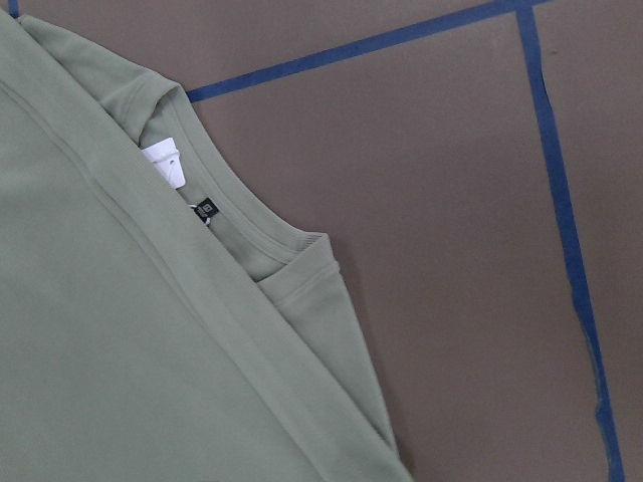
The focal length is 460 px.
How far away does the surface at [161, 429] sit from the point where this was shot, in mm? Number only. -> 341
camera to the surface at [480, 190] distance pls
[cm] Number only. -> 29.3
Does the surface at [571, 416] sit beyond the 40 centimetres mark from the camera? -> no
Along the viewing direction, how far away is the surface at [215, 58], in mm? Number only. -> 344
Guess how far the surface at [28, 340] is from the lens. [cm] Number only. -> 37.7
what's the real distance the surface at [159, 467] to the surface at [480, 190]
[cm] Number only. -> 30.2
